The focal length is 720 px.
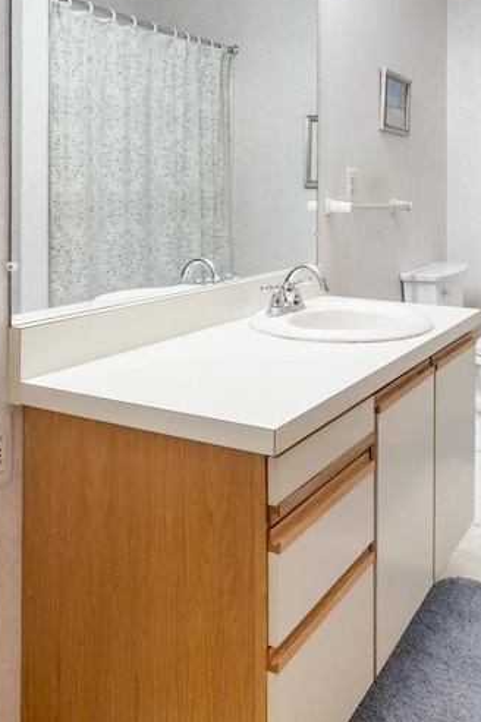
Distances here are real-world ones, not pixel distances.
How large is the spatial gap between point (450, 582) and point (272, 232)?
1.11 metres

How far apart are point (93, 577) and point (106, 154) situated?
808 millimetres

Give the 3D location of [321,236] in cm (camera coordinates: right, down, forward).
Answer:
(26, -40, 230)

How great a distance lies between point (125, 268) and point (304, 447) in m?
0.63

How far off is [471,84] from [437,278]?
3.71 feet

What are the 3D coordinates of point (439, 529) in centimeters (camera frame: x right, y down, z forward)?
(50, 41, 187)

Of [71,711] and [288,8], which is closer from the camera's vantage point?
[71,711]

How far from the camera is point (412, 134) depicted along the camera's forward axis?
295 centimetres

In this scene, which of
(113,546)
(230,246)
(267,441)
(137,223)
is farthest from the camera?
(230,246)

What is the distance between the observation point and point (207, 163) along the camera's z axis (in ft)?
5.90

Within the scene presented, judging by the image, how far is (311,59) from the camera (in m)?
2.09

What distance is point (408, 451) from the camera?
63.6 inches

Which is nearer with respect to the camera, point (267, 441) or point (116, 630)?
point (267, 441)

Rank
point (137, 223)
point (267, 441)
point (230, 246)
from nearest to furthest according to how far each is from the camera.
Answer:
1. point (267, 441)
2. point (137, 223)
3. point (230, 246)

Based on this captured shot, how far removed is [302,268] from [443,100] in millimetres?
1754

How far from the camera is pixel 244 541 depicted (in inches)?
45.0

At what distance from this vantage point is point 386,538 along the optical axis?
154 cm

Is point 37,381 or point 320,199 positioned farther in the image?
point 320,199

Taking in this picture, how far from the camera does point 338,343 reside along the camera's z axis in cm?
163

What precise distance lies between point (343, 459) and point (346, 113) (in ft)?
4.72

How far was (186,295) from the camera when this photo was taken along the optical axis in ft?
5.77

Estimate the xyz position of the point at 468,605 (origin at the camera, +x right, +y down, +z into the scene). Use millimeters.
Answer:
(612, 639, 2004)

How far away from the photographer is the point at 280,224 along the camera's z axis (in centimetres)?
208
